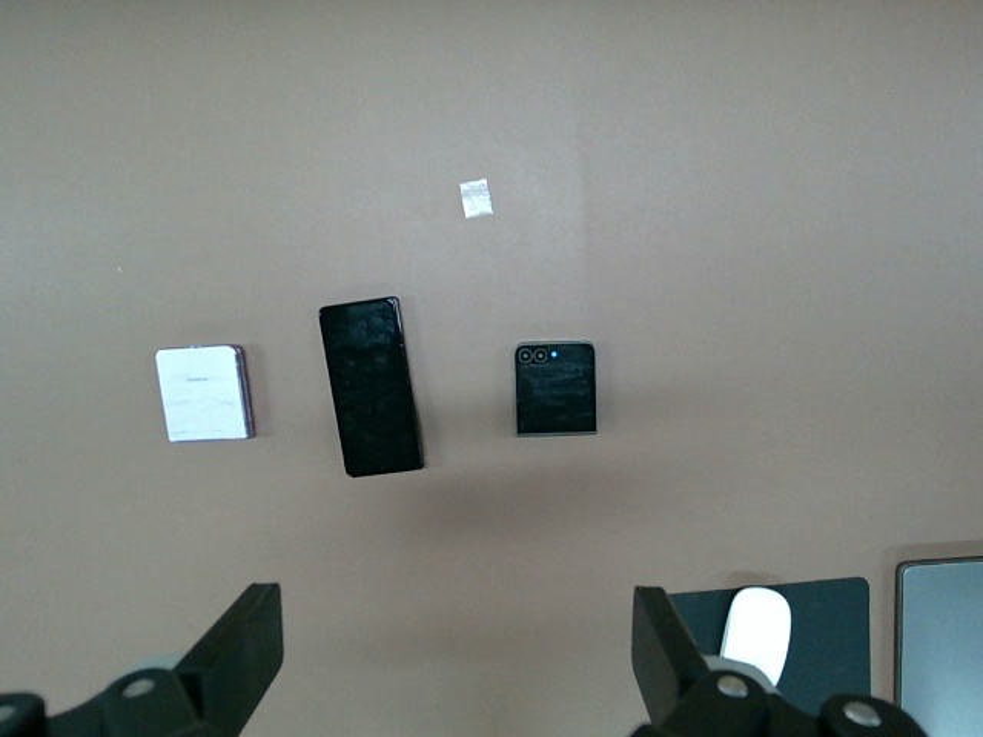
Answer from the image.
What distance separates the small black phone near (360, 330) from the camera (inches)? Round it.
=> 21 inches.
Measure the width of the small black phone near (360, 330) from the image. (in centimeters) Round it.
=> 7 centimeters.
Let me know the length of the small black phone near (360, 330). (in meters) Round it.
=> 0.16 meters.
